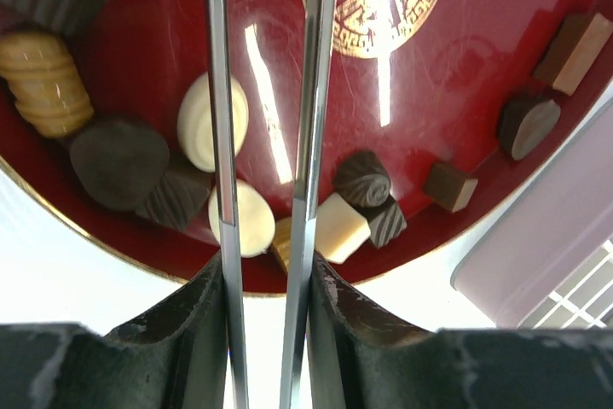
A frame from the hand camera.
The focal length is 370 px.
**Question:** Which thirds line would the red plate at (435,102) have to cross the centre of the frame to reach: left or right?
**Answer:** left

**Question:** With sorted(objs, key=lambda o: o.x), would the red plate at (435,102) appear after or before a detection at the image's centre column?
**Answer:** after

